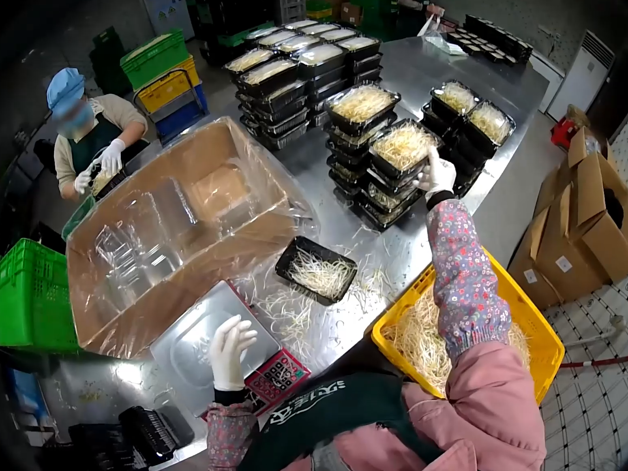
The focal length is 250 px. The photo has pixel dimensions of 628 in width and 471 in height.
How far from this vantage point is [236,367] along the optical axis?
0.373 m

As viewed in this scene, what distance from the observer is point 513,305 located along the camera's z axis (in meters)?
0.575

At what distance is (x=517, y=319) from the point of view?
0.581m

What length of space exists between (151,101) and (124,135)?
1316 millimetres

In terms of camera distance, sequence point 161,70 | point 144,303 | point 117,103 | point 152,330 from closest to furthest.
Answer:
point 144,303
point 152,330
point 117,103
point 161,70

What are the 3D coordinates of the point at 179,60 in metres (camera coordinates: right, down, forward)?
(-1.218, -1.544, 1.566)

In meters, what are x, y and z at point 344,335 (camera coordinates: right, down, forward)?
(0.077, 0.256, 0.599)

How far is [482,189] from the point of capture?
76.7 cm

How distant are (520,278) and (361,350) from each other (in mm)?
1459

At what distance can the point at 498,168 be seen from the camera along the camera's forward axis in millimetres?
816

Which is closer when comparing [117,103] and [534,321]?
[534,321]

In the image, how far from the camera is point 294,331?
611mm

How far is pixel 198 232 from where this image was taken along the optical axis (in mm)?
714

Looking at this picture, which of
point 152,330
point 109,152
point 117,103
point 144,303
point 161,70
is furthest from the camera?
point 161,70

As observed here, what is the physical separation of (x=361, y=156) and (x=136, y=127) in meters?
0.984

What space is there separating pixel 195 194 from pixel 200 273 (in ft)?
1.231

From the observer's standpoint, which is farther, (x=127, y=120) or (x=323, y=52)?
(x=127, y=120)

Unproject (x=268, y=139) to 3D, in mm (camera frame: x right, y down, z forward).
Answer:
(-168, -352, 855)

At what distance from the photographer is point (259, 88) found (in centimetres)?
63.5

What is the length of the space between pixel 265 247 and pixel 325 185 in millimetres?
292

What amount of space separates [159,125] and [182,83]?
1.641 ft

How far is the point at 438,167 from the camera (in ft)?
1.469

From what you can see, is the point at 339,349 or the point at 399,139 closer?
the point at 399,139
